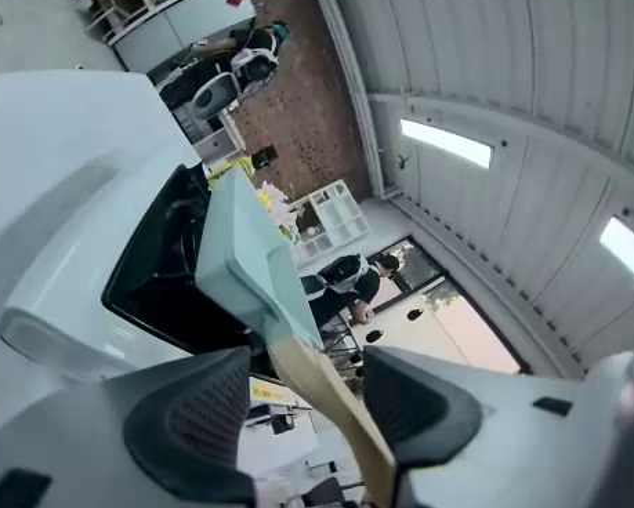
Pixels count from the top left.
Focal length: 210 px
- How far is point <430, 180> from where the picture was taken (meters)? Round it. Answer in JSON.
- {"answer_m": 2.96}
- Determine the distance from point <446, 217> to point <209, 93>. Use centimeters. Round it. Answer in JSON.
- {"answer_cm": 350}
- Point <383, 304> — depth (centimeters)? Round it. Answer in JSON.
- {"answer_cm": 300}
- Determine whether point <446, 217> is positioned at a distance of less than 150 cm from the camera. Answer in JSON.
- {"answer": false}
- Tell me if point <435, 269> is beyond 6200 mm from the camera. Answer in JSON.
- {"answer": false}
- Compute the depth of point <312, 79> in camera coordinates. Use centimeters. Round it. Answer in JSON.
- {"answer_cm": 258}
